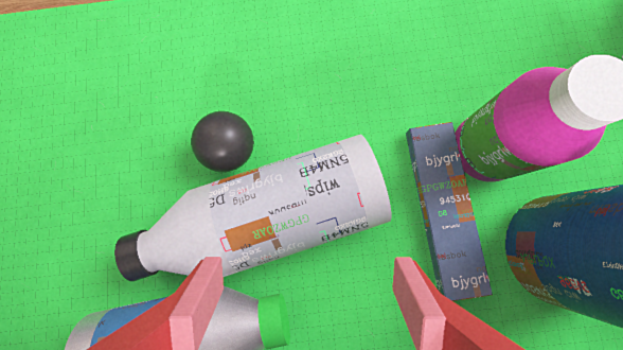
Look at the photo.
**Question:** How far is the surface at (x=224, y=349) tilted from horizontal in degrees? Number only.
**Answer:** 32

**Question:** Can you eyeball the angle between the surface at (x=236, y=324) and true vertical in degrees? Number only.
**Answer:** 55

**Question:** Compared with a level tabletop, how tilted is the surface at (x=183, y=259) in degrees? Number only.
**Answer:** 39

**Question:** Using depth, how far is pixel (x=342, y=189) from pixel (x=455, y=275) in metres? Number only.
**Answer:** 0.101

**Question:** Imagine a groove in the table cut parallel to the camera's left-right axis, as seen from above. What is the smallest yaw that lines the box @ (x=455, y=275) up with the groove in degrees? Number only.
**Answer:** 81

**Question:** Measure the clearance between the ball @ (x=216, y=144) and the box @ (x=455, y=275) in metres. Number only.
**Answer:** 0.111

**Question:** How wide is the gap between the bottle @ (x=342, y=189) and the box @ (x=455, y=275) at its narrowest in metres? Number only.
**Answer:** 0.030

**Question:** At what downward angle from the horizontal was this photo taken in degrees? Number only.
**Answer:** 81

